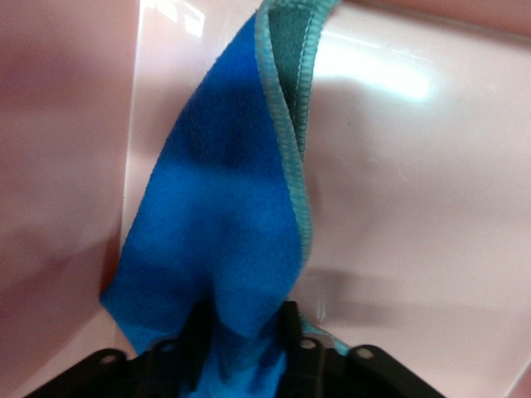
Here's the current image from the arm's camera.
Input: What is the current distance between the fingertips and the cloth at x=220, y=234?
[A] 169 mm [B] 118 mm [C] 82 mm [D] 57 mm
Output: [D] 57 mm
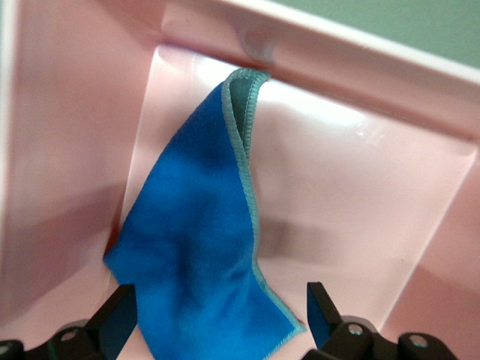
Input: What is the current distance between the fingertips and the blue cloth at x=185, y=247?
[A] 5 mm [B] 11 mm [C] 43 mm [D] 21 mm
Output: [C] 43 mm
